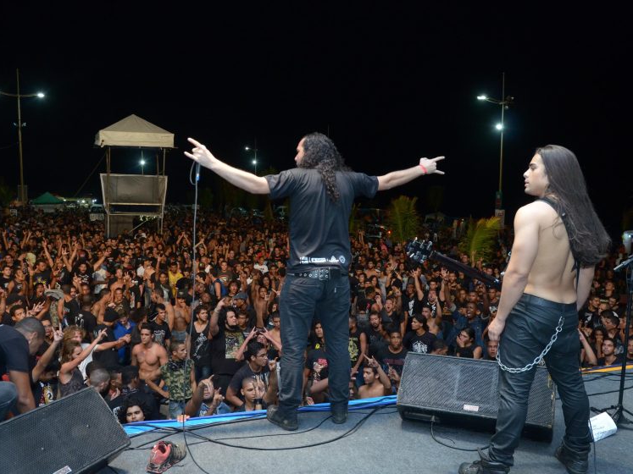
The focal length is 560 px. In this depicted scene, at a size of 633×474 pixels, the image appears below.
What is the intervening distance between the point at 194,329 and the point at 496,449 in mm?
5057

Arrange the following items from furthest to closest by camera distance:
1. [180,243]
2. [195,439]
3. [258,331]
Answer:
[180,243] → [258,331] → [195,439]

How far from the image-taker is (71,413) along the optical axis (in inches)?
104

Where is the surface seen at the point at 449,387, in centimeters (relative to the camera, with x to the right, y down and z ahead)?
(79, 90, 334)

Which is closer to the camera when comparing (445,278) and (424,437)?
(424,437)

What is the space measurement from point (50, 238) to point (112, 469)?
15.0m

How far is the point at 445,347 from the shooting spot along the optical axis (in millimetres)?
6636

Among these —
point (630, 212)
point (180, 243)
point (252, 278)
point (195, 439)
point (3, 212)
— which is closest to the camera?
point (195, 439)

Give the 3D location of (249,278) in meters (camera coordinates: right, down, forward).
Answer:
(-1.28, 0.78, 10.64)

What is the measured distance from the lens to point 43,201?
135ft

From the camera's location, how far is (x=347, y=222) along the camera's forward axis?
132 inches

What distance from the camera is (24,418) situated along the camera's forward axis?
7.98 ft

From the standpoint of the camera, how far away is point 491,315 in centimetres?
823

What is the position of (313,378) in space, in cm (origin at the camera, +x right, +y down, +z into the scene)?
(-3, 145, 569)

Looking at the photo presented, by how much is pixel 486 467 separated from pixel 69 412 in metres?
1.99

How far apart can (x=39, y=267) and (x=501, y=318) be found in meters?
9.82

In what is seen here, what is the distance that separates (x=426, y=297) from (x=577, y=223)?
21.2ft

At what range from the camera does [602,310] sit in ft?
27.4

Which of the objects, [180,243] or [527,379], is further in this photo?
[180,243]

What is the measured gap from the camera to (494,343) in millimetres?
6423

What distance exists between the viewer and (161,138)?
13858 mm

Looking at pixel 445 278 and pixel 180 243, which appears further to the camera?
pixel 180 243

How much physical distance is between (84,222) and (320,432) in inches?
876
